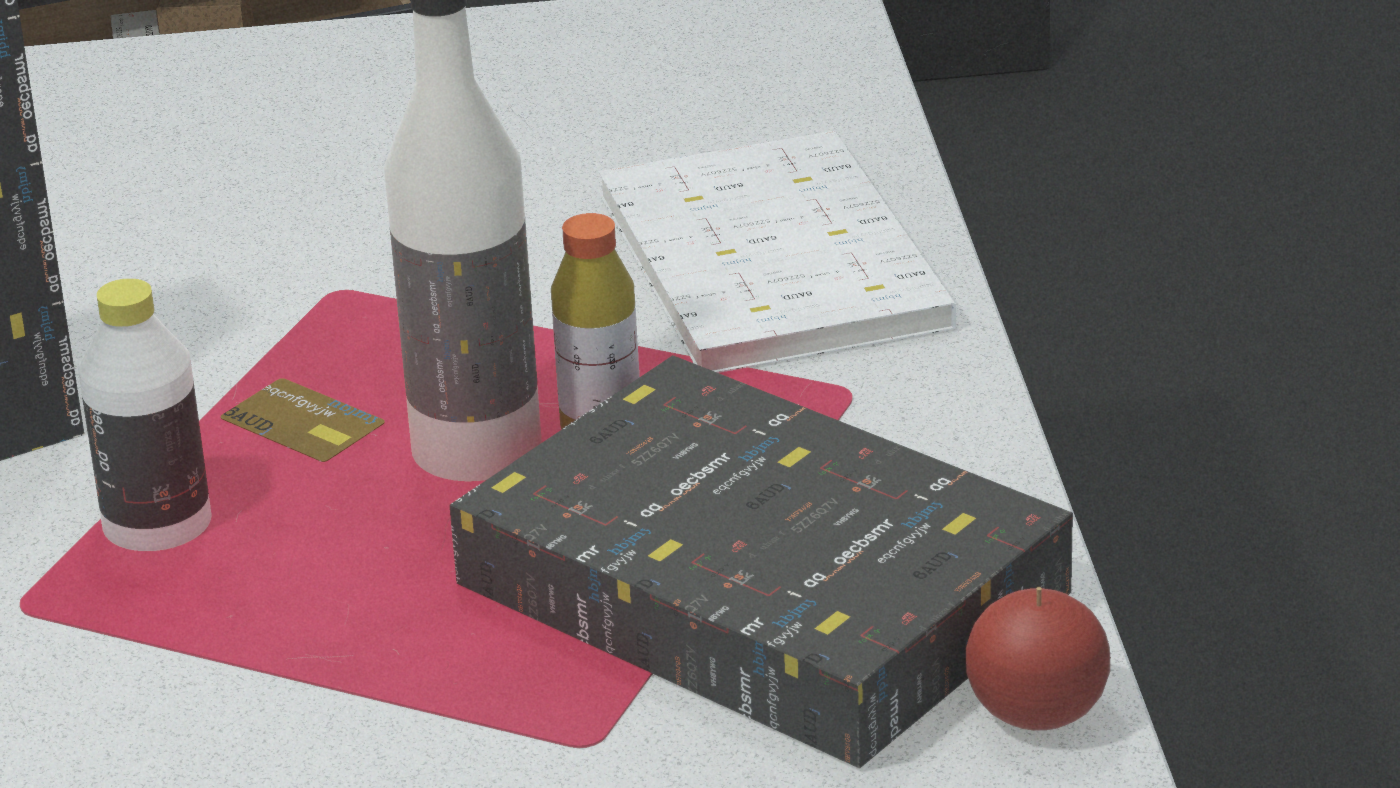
How far off is the box @ (x=758, y=554) from whoever took this picture (m)? A rough figure will do.

1.9 m

Please give distance of the box @ (x=758, y=554) from the card @ (x=302, y=419). In m, please. A rough figure will do.

0.4 m

Which is further into the scene, the book @ (x=774, y=252) or the spot at (x=761, y=726)?

the book @ (x=774, y=252)

